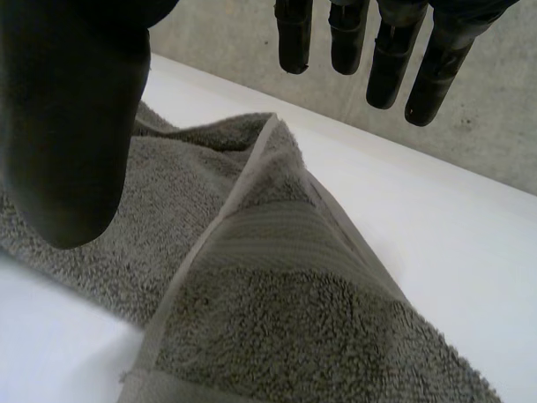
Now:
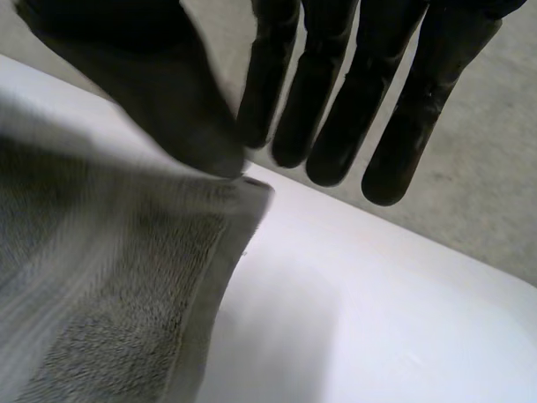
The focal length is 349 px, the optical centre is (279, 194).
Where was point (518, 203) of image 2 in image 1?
out of view
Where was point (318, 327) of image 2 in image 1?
[513, 292]
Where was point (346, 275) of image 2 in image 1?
[521, 248]
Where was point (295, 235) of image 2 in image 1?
[457, 208]
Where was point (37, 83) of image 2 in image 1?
[194, 77]
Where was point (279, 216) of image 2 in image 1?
[435, 190]
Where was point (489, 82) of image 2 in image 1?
out of view
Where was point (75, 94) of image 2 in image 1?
[224, 85]
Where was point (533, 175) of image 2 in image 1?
out of view
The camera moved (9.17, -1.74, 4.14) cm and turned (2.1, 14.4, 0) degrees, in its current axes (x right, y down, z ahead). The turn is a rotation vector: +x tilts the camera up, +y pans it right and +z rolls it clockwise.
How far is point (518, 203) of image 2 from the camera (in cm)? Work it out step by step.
In image 1: out of view, so can't triangulate
Depth by eye ≈ 56.1 cm
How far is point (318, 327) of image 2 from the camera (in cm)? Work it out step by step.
In image 1: (513, 292)
Lens distortion: small
Without the rotation = (513, 292) rotated by (-2.1, -14.4, 0) degrees = (404, 293)
Disparity in x = 404 − 318 = 86 px
Pixels from centre = 404 − 279 = 125 px
Depth = (focal length × move right − pixels from centre × move ahead) ÷ disparity = (349 × 9.17 − 125 × 4.14) ÷ 86 = (3200.33 − 517.5) ÷ 86 = 2682.83 ÷ 86 = 31.2 cm
